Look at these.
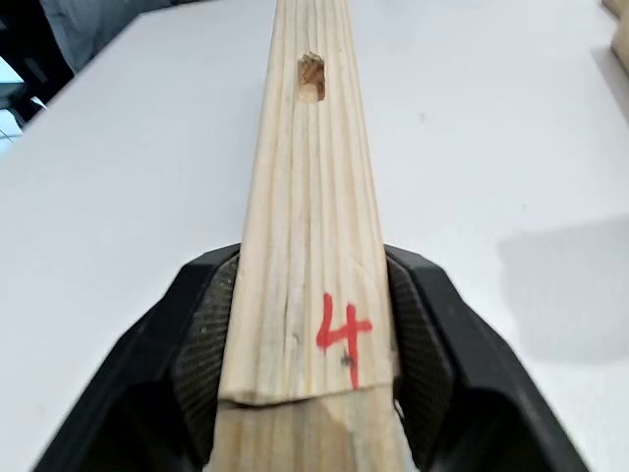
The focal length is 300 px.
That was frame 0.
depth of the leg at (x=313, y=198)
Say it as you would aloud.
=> nine centimetres
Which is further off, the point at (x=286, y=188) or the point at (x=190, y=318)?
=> the point at (x=286, y=188)
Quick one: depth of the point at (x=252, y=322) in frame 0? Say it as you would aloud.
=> seven centimetres
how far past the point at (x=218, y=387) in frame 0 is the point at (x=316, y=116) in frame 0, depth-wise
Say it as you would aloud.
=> four centimetres
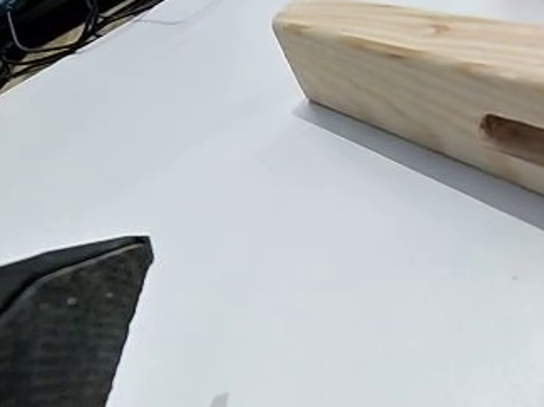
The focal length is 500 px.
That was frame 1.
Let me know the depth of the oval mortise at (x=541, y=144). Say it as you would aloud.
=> twelve centimetres
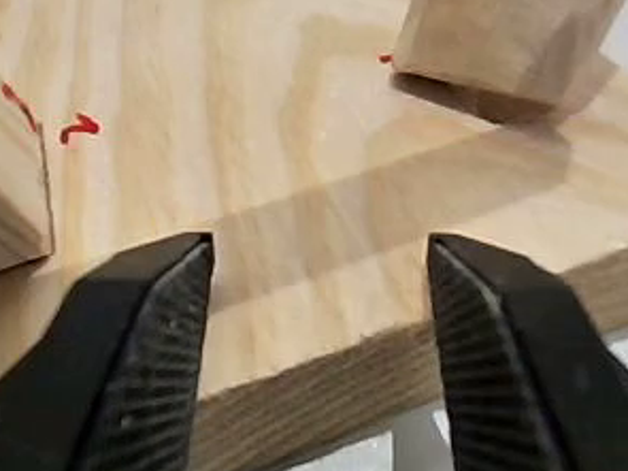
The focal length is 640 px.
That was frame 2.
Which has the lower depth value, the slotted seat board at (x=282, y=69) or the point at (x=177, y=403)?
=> the point at (x=177, y=403)
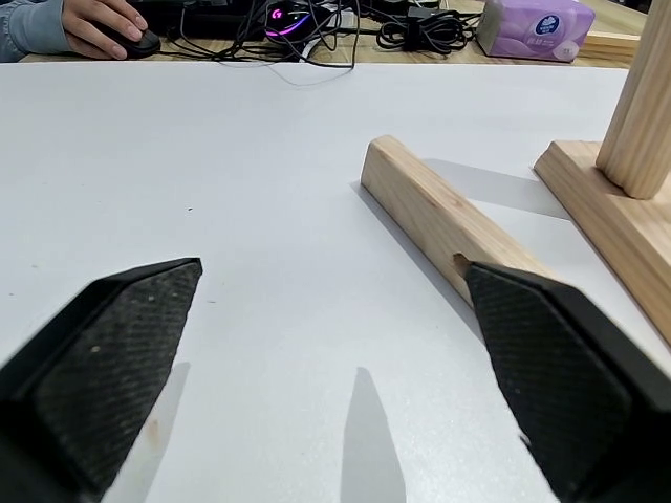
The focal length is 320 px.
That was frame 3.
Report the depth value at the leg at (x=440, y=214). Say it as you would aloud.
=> seventeen centimetres
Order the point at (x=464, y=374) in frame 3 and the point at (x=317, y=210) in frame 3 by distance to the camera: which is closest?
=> the point at (x=464, y=374) in frame 3
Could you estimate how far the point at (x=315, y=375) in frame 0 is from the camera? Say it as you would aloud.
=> six centimetres
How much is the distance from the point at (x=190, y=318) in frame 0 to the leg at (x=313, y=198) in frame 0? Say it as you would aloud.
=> five centimetres
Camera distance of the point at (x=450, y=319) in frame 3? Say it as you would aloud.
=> seventeen centimetres
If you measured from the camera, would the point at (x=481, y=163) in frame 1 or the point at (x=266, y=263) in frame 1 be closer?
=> the point at (x=481, y=163) in frame 1
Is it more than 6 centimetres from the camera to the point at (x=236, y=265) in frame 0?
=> yep
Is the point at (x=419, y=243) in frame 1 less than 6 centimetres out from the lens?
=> nope
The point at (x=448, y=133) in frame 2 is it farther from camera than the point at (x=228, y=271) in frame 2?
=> yep
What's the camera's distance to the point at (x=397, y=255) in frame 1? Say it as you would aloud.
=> fourteen centimetres
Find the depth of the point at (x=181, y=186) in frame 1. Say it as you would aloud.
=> twenty-two centimetres
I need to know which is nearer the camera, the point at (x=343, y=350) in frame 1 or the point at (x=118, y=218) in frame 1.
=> the point at (x=343, y=350) in frame 1
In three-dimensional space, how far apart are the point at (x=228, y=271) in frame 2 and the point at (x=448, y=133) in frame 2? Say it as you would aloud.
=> five centimetres
